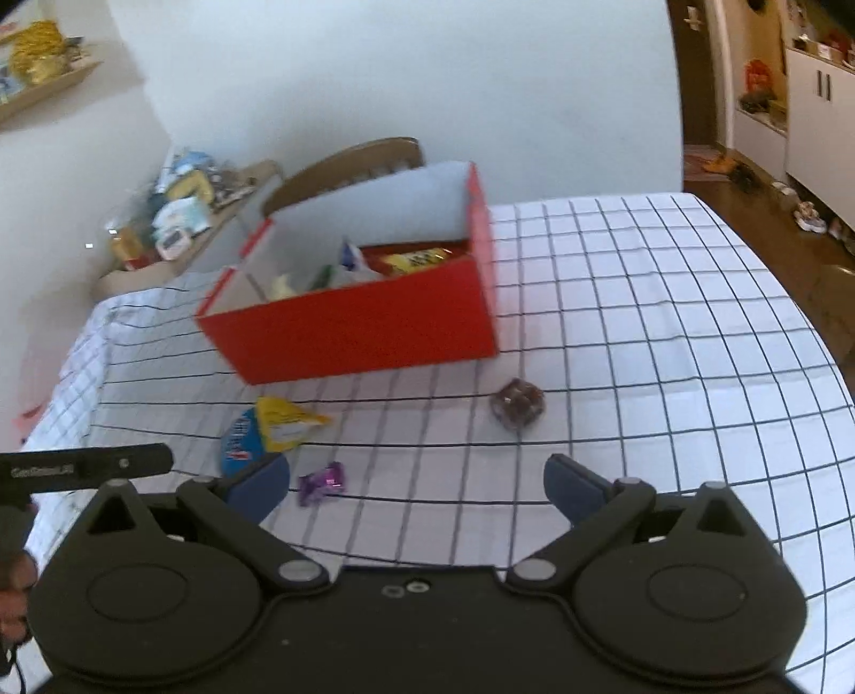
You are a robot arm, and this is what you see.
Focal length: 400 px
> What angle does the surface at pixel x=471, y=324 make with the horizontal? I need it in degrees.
86
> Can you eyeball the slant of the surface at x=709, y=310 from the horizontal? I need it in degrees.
0
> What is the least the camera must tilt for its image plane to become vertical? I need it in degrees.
43
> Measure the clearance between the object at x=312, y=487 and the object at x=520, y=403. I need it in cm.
13
